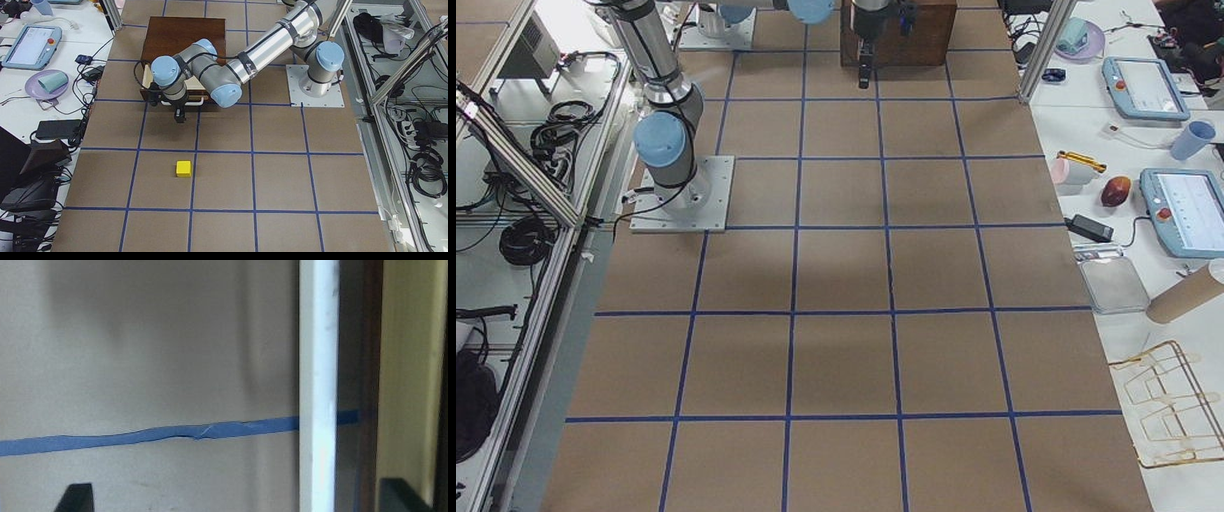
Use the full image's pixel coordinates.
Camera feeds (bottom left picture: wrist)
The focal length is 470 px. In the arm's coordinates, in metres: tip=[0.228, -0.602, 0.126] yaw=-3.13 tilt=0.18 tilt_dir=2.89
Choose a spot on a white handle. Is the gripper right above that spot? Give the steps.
White handle: at (314, 383)
Going straight down, the gripper lands at: (180, 383)
Gap right in the image ≈ 0.019 m
Gap up in the image ≈ 0.043 m
Image right, in the arm's axes = (cos(yaw), sin(yaw)) = (cos(-3.13), sin(-3.13)) = (-1.000, -0.012)
Image up, in the arm's axes = (-sin(yaw), cos(yaw)) = (0.012, -1.000)
Move = gap right × image right + gap up × image up = 0.019 × (-1.000, -0.012) + 0.043 × (0.012, -1.000) = (-0.018, -0.043) m
Goal = tip + move = (0.228, -0.602) + (-0.018, -0.043) = (0.210, -0.645) m
Distance to move = √((-0.018)² + (-0.043)²) = 0.047 m
Lined up (within 0.02 m)? 0.047 ≥ 0.02, so no
